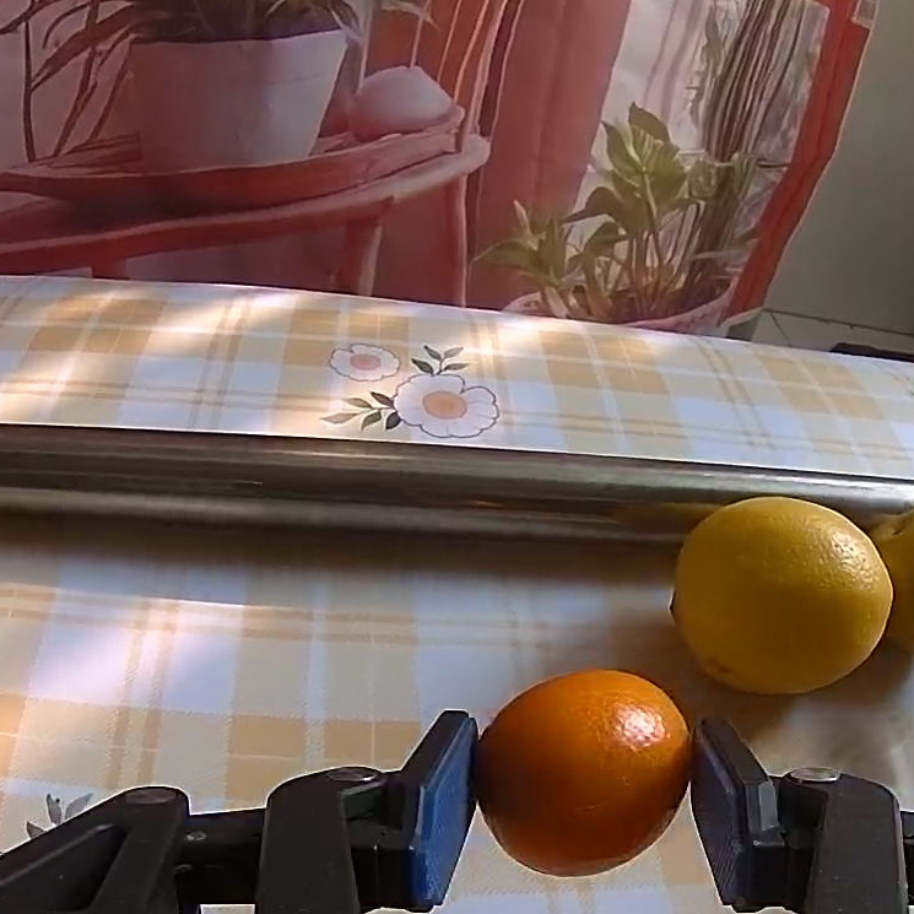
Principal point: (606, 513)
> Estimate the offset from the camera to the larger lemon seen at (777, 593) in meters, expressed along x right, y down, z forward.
0.051, 0.020, 0.234
